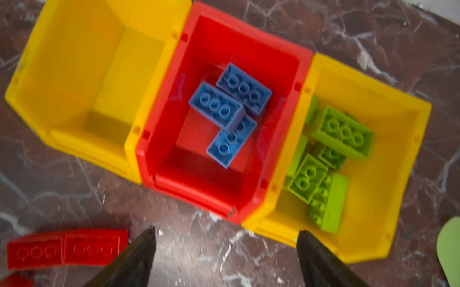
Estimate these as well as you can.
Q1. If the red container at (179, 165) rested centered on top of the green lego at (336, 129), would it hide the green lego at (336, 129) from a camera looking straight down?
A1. yes

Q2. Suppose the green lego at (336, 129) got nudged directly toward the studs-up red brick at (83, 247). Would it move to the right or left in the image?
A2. left

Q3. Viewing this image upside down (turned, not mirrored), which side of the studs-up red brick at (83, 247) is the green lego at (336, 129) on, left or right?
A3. left

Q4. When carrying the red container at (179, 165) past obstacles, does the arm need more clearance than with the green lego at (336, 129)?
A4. yes

